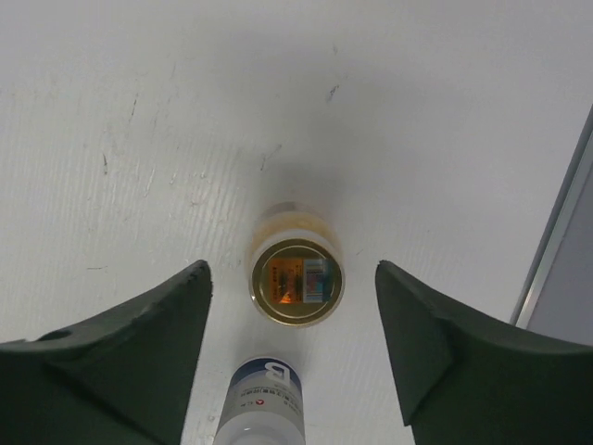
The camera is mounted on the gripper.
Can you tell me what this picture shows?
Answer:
Two dark gripper fingers reach over a scuffed white surface, with a small gold-rimmed jar between them and a white and blue bottle near the bottom edge.
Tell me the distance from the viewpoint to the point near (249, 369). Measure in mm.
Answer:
237
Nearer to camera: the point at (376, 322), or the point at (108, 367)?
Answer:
point at (108, 367)
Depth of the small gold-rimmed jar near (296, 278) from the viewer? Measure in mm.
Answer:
149
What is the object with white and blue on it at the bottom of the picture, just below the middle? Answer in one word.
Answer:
Bottle
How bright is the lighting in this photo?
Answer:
Fairly dim and muted
